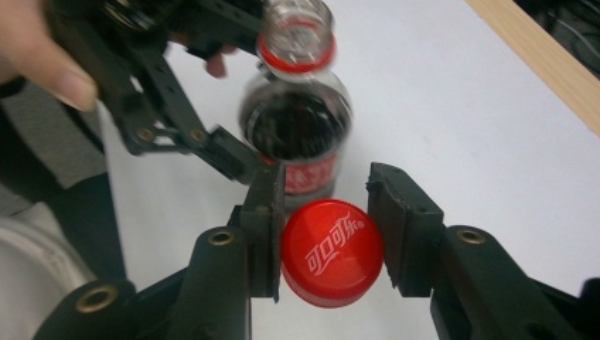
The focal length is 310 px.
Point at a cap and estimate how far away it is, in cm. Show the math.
Pixel: (331, 252)
Edges: (332, 199), (332, 306)
Apparent size = 306 − 199 = 107 px
Actual size ≈ 2.8 cm
Distance from the camera = focal length × actual size ÷ apparent size = 310 × 2.8 ÷ 107 = 8.1 cm
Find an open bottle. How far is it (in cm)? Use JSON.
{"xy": [296, 121], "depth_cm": 14.5}
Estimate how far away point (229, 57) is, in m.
0.370
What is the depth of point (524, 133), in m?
0.332
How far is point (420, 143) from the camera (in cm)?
32.4
